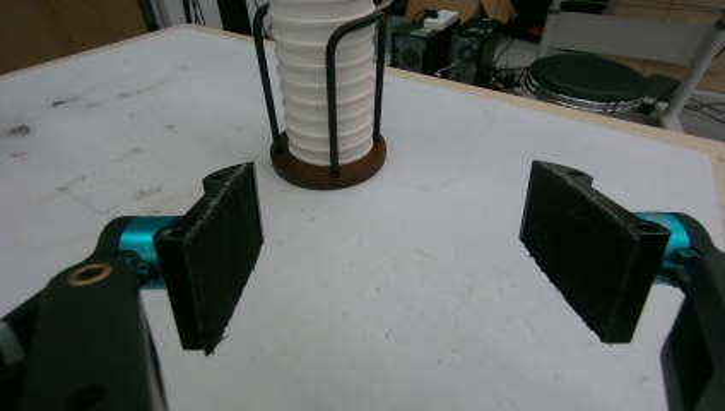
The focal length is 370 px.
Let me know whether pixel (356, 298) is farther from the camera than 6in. Yes
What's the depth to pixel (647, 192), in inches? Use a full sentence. Measured from the camera, pixel (647, 192) is 12.2in away.
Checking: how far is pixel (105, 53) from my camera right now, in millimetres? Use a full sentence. Pixel (105, 53) has a depth from the camera of 573mm.
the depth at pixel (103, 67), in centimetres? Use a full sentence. Measured from the camera, pixel (103, 67) is 53.2cm away.
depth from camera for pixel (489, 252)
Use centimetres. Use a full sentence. In camera coordinates, pixel (489, 252) has a depth of 26.1cm.
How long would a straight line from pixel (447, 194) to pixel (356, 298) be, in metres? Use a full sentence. Measured in 3D, the distance from pixel (447, 194) to pixel (356, 298) is 0.126m.
